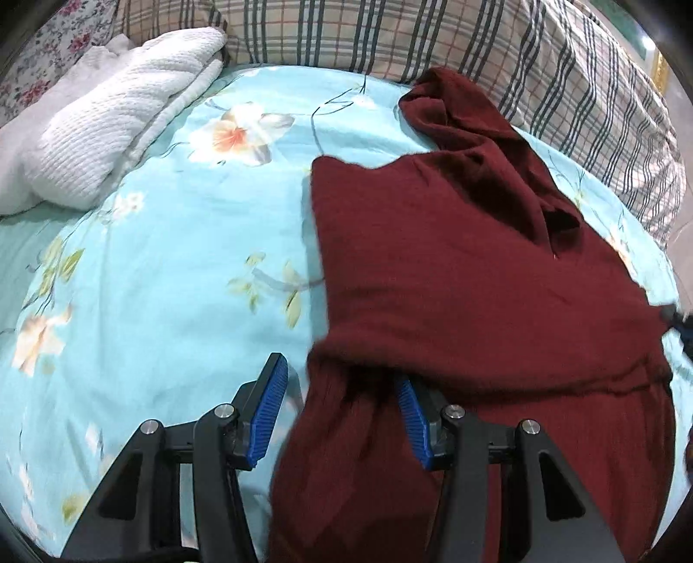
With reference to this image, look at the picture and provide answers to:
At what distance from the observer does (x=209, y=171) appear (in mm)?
197

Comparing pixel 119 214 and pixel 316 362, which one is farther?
pixel 119 214

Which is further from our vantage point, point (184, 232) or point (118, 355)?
point (184, 232)

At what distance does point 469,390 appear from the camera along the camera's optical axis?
11.1 centimetres

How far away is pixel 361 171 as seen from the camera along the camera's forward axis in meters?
0.197

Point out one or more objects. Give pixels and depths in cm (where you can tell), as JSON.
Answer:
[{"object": "light blue flowered bedsheet", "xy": [173, 259], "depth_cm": 14.7}, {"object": "folded white textured blanket", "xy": [116, 116]}, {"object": "long checked pillow", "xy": [390, 39]}, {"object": "dark red knitted sweater", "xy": [468, 269]}]

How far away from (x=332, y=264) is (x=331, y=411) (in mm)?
74

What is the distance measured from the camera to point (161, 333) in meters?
0.122

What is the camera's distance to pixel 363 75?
0.292 metres

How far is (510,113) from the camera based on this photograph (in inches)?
11.54

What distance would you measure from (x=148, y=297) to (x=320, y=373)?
11.1 centimetres

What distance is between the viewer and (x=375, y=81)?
292mm

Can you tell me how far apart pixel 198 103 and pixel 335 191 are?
0.259 m

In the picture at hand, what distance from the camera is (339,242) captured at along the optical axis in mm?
150

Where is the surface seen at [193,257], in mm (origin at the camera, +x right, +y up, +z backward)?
(-94, 22, -151)

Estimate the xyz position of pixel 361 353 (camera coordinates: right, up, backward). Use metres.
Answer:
(0.008, -0.025, -0.110)

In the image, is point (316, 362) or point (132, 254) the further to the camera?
point (132, 254)

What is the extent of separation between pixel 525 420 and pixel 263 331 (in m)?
0.126
